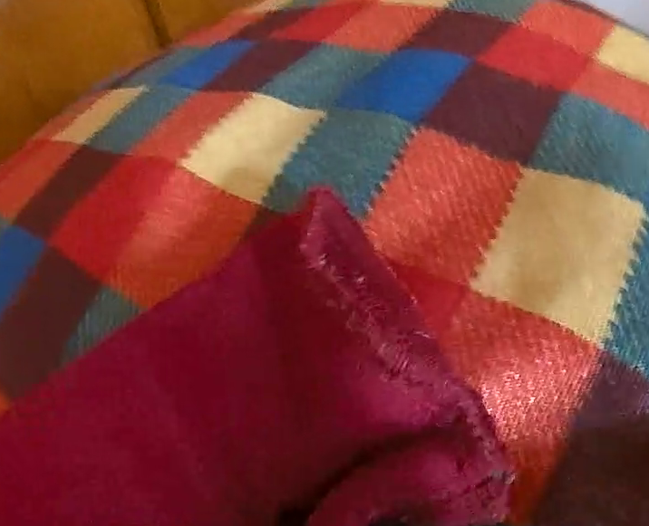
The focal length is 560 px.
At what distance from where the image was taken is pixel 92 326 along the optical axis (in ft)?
0.483

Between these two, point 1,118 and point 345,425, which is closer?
point 345,425

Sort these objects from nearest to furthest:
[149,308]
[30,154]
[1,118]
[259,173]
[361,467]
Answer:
1. [361,467]
2. [149,308]
3. [259,173]
4. [30,154]
5. [1,118]

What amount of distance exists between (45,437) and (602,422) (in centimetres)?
13.2

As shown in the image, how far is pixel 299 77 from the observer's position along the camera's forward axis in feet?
0.688

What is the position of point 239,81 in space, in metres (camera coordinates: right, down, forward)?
(-0.033, -0.075, 0.219)

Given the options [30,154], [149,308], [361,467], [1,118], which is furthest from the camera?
[1,118]

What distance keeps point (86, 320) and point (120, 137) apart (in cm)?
9.3

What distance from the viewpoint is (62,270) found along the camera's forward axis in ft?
0.543

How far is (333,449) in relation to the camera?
0.357 ft

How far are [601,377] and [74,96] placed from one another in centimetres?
41.9

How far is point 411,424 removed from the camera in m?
0.107

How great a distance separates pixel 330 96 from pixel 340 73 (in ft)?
0.057

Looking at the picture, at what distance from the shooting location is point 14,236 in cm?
18.8

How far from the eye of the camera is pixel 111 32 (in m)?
0.403

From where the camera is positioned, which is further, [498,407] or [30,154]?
[30,154]

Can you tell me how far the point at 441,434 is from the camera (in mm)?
104

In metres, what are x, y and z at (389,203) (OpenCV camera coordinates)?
(0.017, -0.016, 0.150)

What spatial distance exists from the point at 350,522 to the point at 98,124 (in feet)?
0.666

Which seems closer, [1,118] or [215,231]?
[215,231]

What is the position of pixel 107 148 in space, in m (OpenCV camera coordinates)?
(-0.084, -0.049, 0.209)

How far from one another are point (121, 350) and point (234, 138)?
85 millimetres

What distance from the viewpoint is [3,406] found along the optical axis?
0.458ft
